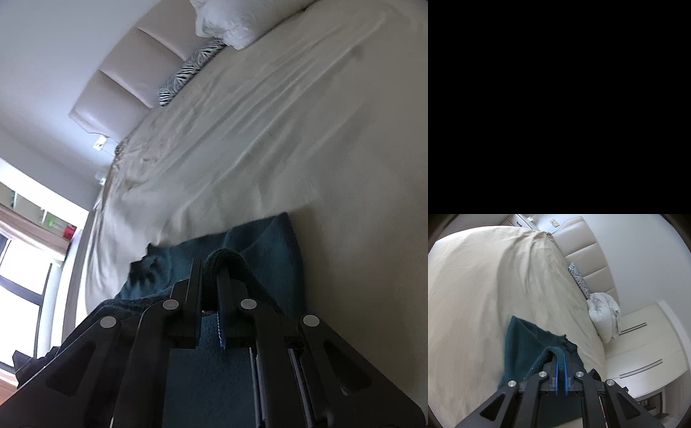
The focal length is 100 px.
At what distance from the camera does the spot at pixel [573, 291] appear?
A) 520 mm
B) 996 mm
=> B
Which object, the spot at pixel [516, 268] or the spot at pixel [555, 392], has more distance to the camera?
A) the spot at pixel [516, 268]
B) the spot at pixel [555, 392]
=> A
For this photo, is the spot at pixel [556, 315] or the spot at pixel [593, 348] closer to the camera?
A) the spot at pixel [593, 348]
B) the spot at pixel [556, 315]
=> B
Relative to the spot at pixel [573, 276], how far back does the spot at pixel [623, 331] sit?
A) 299 mm
B) 184 mm
C) 790 mm
D) 486 mm
=> C
